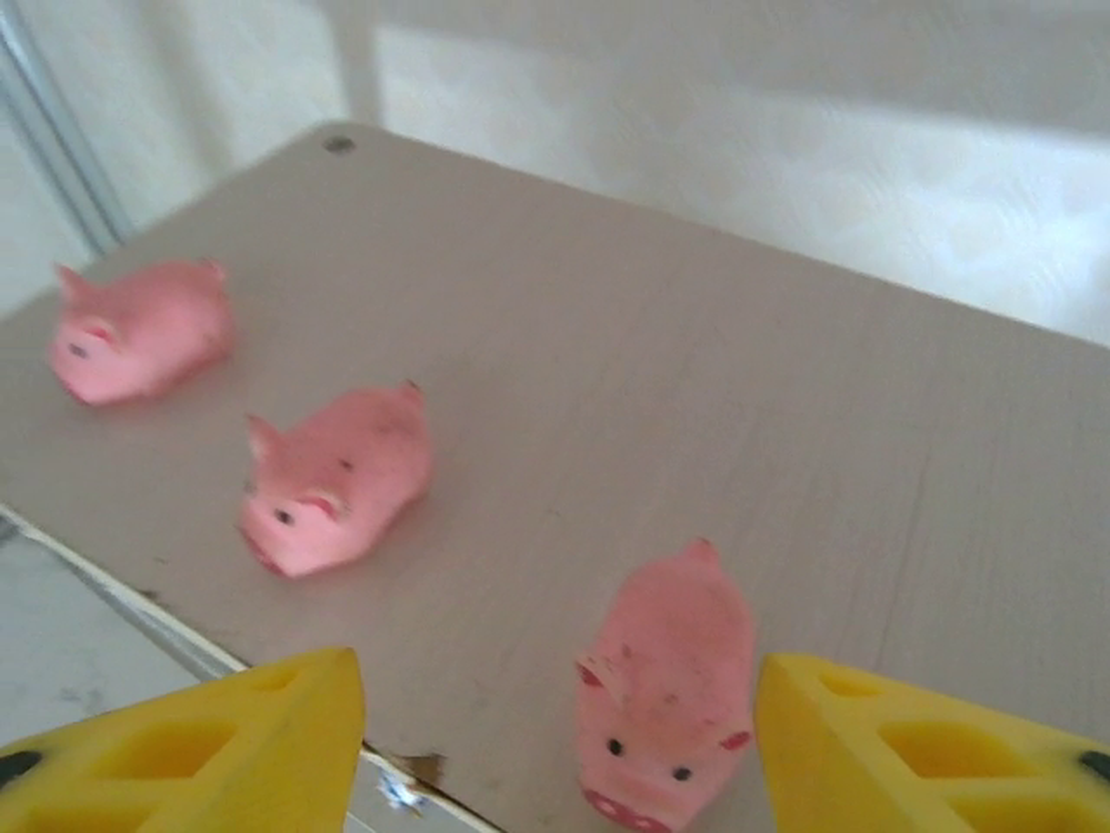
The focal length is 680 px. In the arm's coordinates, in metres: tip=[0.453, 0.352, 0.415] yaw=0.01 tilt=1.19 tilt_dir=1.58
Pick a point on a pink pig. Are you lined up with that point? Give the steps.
Pink pig: at (668, 686)
Going straight down, the gripper lands at: (556, 785)
Offset right in the image ≈ 0.019 m
Offset up in the image ≈ 0.010 m
Image right, in the arm's axes = (cos(yaw), sin(yaw)) = (cos(0.01), sin(0.01)) = (1.000, 0.010)
Image up, in the arm's axes = (-sin(yaw), cos(yaw)) = (-0.010, 1.000)
Move = offset right * image right + offset up * image up = 0.019 * (1.000, 0.010) + 0.010 * (-0.010, 1.000) = (0.019, 0.010) m
Target = tip + move = (0.453, 0.352) + (0.019, 0.010) = (0.472, 0.362) m
Length of the move = sqrt(0.019^2 + 0.010^2) = 0.021 m
Lined up (within 0.02 m)? 0.021 >= 0.02, so no
